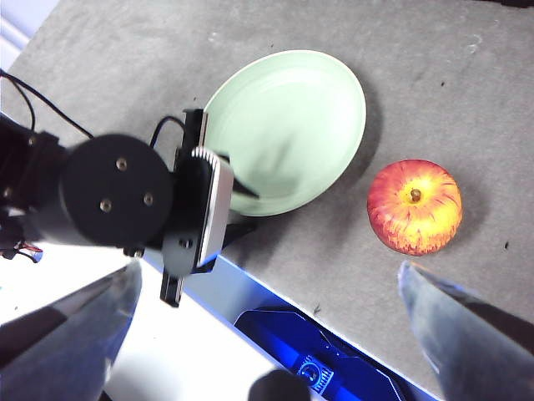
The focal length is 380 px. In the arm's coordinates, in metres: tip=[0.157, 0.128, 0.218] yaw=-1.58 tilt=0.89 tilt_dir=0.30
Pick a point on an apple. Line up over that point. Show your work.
Apple: at (414, 200)
Spot straight below the gripper: (362, 338)
Offset right in the picture ≈ 0.056 m
Offset up in the picture ≈ 0.088 m
Picture right, in the arm's axes = (cos(yaw), sin(yaw)) = (cos(-1.58), sin(-1.58)) = (-0.009, -1.000)
Picture up, in the arm's axes = (-sin(yaw), cos(yaw)) = (1.000, -0.009)
Move = offset right × picture right + offset up × picture up = 0.056 × (-0.009, -1.000) + 0.088 × (1.000, -0.009) = (0.087, -0.057) m
Goal = tip + move = (0.157, 0.128) + (0.087, -0.057) = (0.244, 0.071) m
Length of the move = √(0.087² + (-0.057)²) = 0.104 m
Already lined up (within 0.02 m)? 0.104 ≥ 0.02, so no
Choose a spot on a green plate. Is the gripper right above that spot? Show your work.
Green plate: at (286, 119)
Spot straight below the gripper: (362, 338)
Offset right in the picture ≈ -0.060 m
Offset up in the picture ≈ 0.237 m
Picture right, in the arm's axes = (cos(yaw), sin(yaw)) = (cos(-1.58), sin(-1.58)) = (-0.009, -1.000)
Picture up, in the arm's axes = (-sin(yaw), cos(yaw)) = (1.000, -0.009)
Move = offset right × picture right + offset up × picture up = -0.060 × (-0.009, -1.000) + 0.237 × (1.000, -0.009) = (0.238, 0.058) m
Goal = tip + move = (0.157, 0.128) + (0.238, 0.058) = (0.395, 0.186) m
Length of the move = √(0.238² + 0.058²) = 0.245 m
Lined up (within 0.02 m)? 0.245 ≥ 0.02, so no
